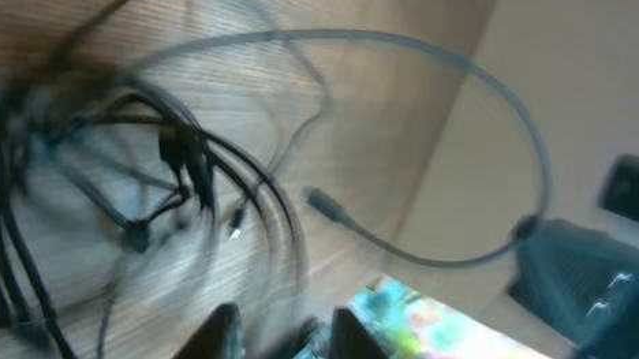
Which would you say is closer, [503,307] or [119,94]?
[119,94]

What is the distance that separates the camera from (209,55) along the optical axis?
0.807 ft

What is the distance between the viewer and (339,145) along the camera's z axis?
46.9 cm

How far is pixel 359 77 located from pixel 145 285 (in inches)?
10.95

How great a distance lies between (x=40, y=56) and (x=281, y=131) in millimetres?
205

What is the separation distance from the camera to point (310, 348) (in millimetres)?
613

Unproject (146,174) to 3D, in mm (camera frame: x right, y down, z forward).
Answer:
(-97, -3, 243)

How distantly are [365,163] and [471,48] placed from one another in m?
0.405

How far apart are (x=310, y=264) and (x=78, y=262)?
35.1 centimetres

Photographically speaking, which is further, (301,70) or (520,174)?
(520,174)

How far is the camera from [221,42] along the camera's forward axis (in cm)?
25.1

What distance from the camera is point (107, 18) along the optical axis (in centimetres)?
18.3

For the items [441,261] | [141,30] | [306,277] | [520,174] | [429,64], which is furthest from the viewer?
[441,261]

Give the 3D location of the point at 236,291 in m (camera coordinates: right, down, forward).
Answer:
(-0.077, 0.103, 0.406)

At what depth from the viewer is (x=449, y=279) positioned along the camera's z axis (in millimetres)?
950

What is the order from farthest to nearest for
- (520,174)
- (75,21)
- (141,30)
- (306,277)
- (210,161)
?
(520,174), (306,277), (210,161), (141,30), (75,21)

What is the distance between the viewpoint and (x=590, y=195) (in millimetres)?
824

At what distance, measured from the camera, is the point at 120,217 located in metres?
0.239

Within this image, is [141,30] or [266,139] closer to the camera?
[141,30]

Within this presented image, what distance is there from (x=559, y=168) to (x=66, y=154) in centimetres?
85.1

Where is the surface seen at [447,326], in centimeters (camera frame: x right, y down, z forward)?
(60.5, 70.2, 216.3)

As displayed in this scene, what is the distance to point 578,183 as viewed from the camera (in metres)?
0.830

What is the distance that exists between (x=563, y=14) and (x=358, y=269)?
582 millimetres
